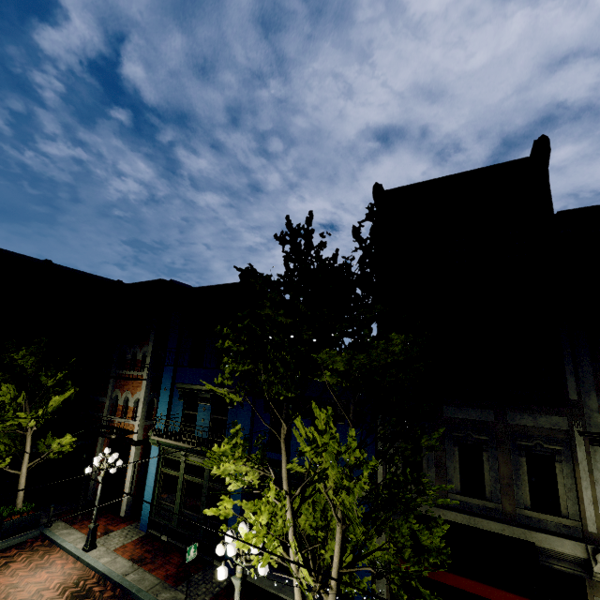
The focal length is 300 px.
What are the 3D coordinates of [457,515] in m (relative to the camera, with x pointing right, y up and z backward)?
(4.33, -5.93, -8.27)

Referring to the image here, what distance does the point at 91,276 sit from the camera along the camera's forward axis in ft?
75.7

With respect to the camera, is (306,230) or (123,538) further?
(123,538)

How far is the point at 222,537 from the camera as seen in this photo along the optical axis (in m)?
11.8

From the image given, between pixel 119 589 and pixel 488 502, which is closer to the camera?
pixel 488 502

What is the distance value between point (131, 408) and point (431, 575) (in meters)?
15.3

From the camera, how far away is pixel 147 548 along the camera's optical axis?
12109 mm

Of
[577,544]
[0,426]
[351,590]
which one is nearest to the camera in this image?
[351,590]

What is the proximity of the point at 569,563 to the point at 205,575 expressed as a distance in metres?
11.0

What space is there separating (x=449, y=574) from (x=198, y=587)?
27.4 ft

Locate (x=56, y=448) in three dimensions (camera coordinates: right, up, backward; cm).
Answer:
(-1123, -686, -1385)

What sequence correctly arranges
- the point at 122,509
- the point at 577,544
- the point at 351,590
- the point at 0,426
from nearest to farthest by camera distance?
1. the point at 351,590
2. the point at 577,544
3. the point at 0,426
4. the point at 122,509

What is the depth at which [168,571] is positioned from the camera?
428 inches

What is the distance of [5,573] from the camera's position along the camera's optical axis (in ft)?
34.4

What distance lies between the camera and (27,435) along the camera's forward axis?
1310 centimetres

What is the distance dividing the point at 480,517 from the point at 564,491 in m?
2.16

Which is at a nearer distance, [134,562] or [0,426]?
[134,562]

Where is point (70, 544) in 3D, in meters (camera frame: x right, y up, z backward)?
(-9.22, -9.82, -12.06)

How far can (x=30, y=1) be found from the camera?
78750mm

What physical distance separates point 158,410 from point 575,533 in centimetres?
1545

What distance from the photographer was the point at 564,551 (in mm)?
7066

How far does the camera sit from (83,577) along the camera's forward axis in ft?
34.5

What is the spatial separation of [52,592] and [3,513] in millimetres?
5238
